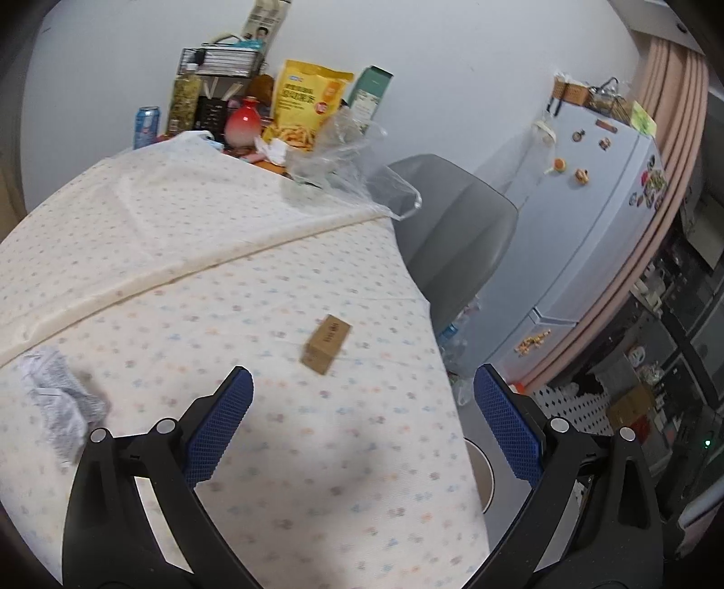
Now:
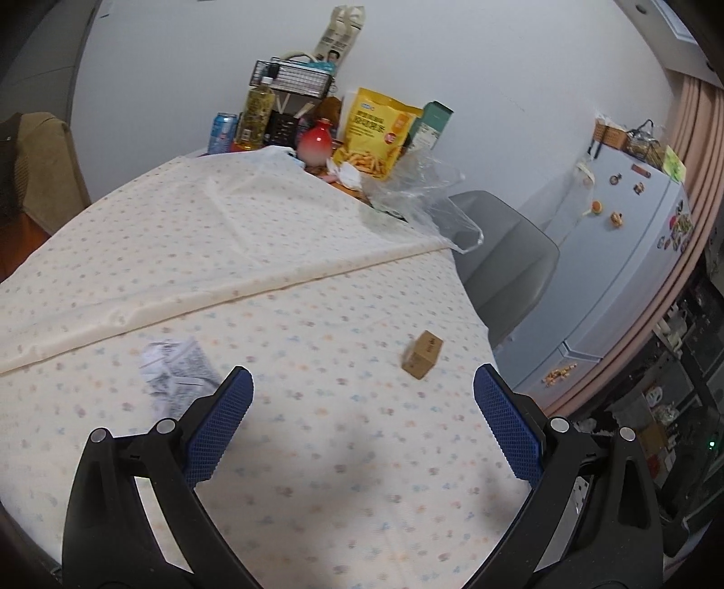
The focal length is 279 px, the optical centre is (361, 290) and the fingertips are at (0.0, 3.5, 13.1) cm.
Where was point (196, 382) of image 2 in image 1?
[56, 393]
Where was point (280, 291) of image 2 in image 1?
[169, 285]
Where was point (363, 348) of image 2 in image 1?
[253, 341]
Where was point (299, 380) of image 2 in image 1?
[175, 384]
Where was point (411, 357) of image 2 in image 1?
[306, 349]
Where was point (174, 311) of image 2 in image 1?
[67, 320]
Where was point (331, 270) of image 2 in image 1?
[226, 254]
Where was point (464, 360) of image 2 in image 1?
[391, 345]
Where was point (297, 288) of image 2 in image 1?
[188, 280]
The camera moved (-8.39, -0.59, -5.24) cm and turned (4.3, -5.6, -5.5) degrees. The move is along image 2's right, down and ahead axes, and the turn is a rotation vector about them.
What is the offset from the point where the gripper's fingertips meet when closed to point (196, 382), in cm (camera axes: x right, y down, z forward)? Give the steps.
In image 1: (56, 393)
Lens distortion: too large to triangulate
Estimated depth ~ 14.8 cm
Right of the camera ~ -10.5 cm
Down from the camera ~ 5.9 cm
From the fingertips = (right, down, depth) - fingertips = (-10.5, 5.9, 14.8) - (0.0, 3.5, 13.1) = (-10.5, 2.4, 1.7) cm
Between the fingers? no
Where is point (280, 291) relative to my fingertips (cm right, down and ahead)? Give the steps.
In image 1: (169, 285)
Lens distortion: too large to triangulate
Estimated depth ~ 31.7 cm
Right of the camera ~ -9.5 cm
Down from the camera ~ 0.1 cm
From the fingertips = (right, down, depth) - fingertips = (-9.5, 0.1, 31.7) - (0.0, 3.5, 13.1) = (-9.5, -3.4, 18.6) cm
Between the fingers? no
